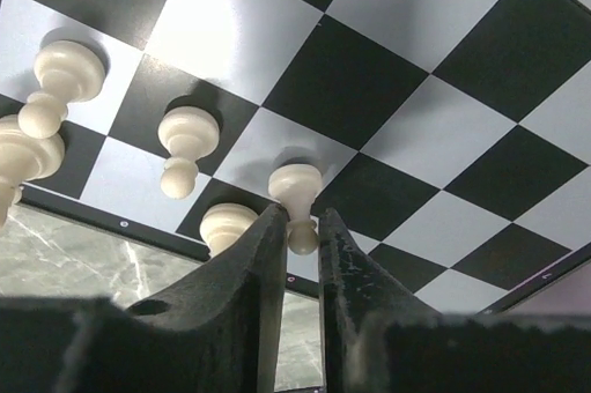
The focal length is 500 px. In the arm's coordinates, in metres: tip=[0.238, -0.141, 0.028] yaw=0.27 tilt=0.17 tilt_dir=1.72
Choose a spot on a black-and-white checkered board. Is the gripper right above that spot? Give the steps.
Black-and-white checkered board: at (517, 44)
Going straight down, the gripper lands at: (303, 192)
Offset right in the picture ≈ 0.052 m
Offset up in the picture ≈ 0.053 m
Picture right, in the arm's axes = (cos(yaw), sin(yaw)) = (cos(0.27), sin(0.27)) = (0.964, 0.267)
Picture up, in the arm's axes = (-sin(yaw), cos(yaw)) = (-0.267, 0.964)
Move = offset right * picture right + offset up * picture up = 0.052 * (0.964, 0.267) + 0.053 * (-0.267, 0.964) = (0.036, 0.065) m
Goal = tip + move = (0.238, -0.141) + (0.036, 0.065) = (0.274, -0.076) m
Distance to move = sqrt(0.036^2 + 0.065^2) = 0.074 m
Lined up (within 0.02 m)? 0.074 >= 0.02, so no
